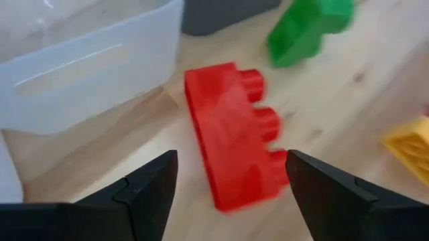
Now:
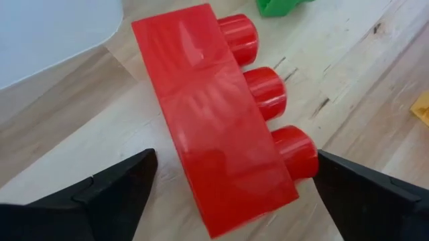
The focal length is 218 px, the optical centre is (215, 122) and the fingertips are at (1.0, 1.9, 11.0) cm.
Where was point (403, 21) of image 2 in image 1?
[378, 74]
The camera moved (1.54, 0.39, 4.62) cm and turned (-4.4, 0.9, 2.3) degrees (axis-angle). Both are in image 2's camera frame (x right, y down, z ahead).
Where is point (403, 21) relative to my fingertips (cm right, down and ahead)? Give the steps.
In image 1: (378, 74)
Lens distortion: small
With the camera's turn undone = (378, 74) rotated by (4.4, -0.9, -2.3) degrees = (374, 50)
Shift in x = 374 - 403 = -29 px
Pixels from centre = 374 - 215 = 159 px
Depth = (focal length * move right - pixels from centre * move ahead) / shift = (218 * 1.54 - 159 * 4.62) / (-29) = (335.72 - 734.58) / (-29) = -398.86 / (-29) = 13.8 cm
Right of the camera = (x - centre x) * depth / focal length = (403 - 215) * 13.8 / 218 = 11.9 cm
Down from the camera = (y - centre y) * depth / focal length = (21 - 122) * 13.8 / 218 = -6.4 cm
Offset = (right, down, depth) - fingertips = (11.9, -6.4, 13.8) - (1.0, 1.9, 11.0) = (10.9, -8.3, 2.8) cm
Between the fingers? no
